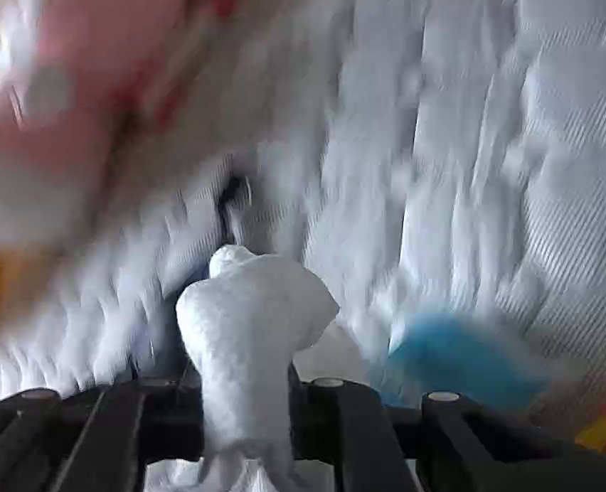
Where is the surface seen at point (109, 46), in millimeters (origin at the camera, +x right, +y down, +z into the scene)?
(-190, -201, 477)

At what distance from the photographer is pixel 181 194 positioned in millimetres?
448

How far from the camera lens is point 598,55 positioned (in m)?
0.251

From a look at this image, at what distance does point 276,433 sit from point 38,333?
0.505m

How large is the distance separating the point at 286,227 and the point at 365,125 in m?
0.087

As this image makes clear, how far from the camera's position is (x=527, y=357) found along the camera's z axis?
0.717ft

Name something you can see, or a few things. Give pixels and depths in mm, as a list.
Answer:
- mattress (589, 40): 258 mm

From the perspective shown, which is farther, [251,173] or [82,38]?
[82,38]

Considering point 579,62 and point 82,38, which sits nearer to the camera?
point 579,62

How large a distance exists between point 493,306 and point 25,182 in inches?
16.70

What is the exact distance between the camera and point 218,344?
0.103 m

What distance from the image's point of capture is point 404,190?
30.2cm

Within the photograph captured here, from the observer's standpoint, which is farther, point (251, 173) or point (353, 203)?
point (251, 173)

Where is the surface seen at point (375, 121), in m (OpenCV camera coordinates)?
(0.049, -0.081, 0.340)

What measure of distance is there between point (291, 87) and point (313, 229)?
143 millimetres

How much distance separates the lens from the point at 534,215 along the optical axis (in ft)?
0.800

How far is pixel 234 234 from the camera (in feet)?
1.253

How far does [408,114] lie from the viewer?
1.066ft
